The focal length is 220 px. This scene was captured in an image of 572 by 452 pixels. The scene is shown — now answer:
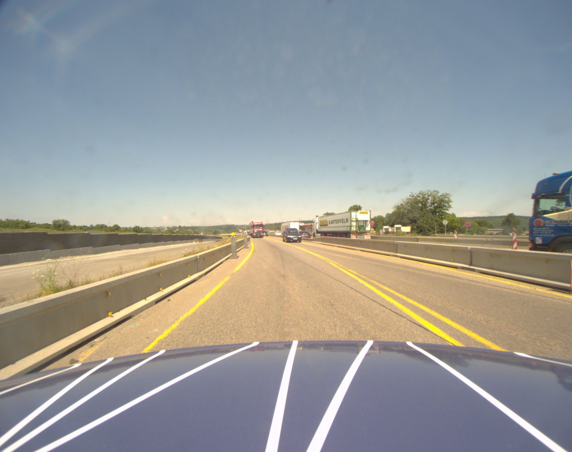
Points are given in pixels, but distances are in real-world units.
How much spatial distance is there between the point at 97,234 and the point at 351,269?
60962mm

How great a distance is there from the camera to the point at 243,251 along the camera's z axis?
1832cm

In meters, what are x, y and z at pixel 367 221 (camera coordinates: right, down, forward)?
(8.86, -0.53, 23.65)

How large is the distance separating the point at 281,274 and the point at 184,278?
3216mm

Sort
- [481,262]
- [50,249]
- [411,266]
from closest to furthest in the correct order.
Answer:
[481,262], [411,266], [50,249]

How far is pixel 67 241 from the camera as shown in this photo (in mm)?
42831

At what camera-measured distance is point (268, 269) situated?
9361 mm

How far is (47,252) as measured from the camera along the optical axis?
38197mm

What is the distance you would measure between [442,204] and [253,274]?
78.9 m

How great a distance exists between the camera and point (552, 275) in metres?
4.69

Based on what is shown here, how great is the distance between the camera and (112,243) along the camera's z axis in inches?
2202

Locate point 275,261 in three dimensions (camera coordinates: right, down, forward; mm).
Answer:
(-484, 1856, 11474)

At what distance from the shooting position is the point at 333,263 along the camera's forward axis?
33.5ft

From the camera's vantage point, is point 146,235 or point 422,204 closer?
point 422,204

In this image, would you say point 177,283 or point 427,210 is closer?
point 177,283

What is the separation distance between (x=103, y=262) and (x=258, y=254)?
23.6 metres

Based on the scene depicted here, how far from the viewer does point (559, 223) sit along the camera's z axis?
7.84 metres

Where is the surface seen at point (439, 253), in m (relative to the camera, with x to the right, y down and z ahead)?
(5.86, 1.04, 8.12)

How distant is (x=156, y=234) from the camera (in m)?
81.7

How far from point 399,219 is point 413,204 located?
32.6 feet

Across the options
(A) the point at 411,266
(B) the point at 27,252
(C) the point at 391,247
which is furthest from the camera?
(B) the point at 27,252

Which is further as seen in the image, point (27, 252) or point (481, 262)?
point (27, 252)

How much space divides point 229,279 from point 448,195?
7920cm
